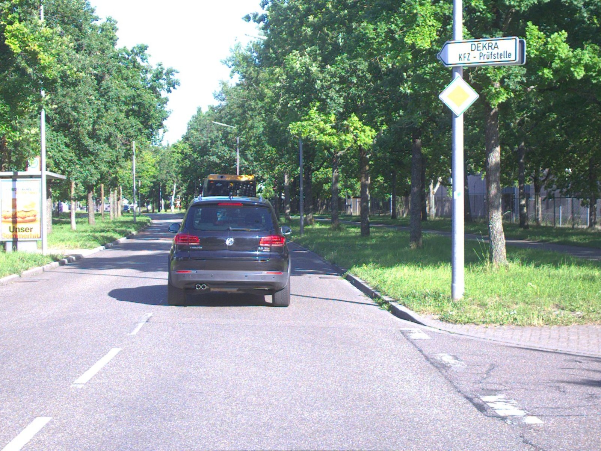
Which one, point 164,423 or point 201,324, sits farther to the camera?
point 201,324

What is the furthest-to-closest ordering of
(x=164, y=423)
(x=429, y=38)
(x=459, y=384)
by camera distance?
(x=429, y=38) → (x=459, y=384) → (x=164, y=423)

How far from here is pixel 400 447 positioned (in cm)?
824

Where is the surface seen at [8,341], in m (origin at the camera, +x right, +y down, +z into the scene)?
(-3.31, 1.31, 14.58)

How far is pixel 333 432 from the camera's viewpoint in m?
8.74

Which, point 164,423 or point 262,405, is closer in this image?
point 164,423

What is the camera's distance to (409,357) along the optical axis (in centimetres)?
1327

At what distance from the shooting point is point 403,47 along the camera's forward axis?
73.5 feet

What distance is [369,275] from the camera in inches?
1018

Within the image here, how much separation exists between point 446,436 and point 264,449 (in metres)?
1.33

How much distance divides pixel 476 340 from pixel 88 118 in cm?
3418

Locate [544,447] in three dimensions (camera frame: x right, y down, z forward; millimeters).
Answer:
(1577, 1424, 8349)

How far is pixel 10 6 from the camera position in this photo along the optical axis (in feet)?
89.6

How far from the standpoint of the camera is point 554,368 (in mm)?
12436

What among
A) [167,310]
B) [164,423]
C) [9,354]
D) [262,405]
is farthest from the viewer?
[167,310]

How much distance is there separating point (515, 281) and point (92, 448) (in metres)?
14.2

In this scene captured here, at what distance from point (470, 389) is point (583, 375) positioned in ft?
5.03

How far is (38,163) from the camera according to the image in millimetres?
43983

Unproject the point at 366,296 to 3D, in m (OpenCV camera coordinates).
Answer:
(1.12, 1.20, 21.93)

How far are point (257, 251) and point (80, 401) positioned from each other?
8.45 metres

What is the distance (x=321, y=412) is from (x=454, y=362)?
3.58 meters

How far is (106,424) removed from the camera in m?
8.94

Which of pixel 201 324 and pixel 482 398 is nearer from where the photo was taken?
pixel 482 398
